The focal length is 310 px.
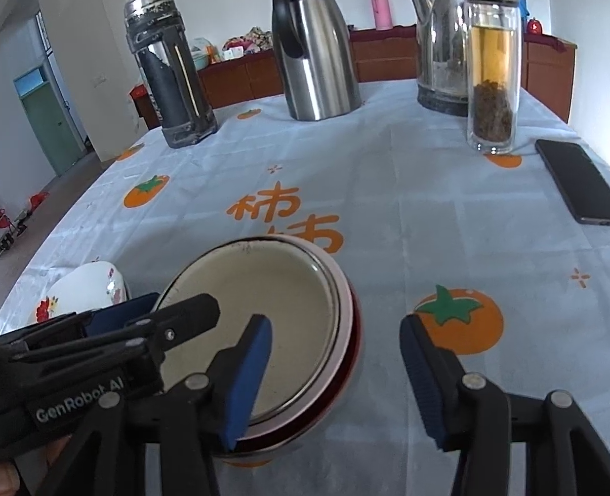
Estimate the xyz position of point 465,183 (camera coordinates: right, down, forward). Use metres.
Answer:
(0.163, -0.066, 0.282)

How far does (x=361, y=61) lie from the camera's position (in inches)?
71.25

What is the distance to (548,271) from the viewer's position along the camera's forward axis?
7.31 inches

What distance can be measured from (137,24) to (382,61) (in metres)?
1.83

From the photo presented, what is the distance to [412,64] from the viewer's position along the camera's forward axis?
68.64 inches

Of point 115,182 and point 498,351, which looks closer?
point 498,351

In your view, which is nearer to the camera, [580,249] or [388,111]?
[580,249]

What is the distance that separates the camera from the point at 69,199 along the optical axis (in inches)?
124.61

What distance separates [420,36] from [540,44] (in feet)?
6.34

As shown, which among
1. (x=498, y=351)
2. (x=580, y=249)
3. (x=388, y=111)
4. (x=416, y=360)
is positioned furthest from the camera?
(x=388, y=111)

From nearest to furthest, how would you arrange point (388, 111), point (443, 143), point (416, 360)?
point (416, 360)
point (443, 143)
point (388, 111)

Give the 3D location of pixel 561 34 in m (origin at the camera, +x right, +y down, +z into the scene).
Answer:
(1.865, -1.619, 1.281)

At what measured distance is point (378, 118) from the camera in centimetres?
44.3

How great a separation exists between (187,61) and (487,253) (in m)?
0.55

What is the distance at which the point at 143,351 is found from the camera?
0.286 feet

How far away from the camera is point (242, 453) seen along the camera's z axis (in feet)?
0.34

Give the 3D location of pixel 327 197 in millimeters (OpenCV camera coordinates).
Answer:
(23, -51, 316)

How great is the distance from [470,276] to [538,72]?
7.459 feet

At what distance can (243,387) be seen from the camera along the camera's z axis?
0.08 m

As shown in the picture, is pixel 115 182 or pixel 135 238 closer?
pixel 135 238

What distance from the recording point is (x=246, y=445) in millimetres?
103

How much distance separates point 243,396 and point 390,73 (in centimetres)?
221.5

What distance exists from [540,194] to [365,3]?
7.651 ft
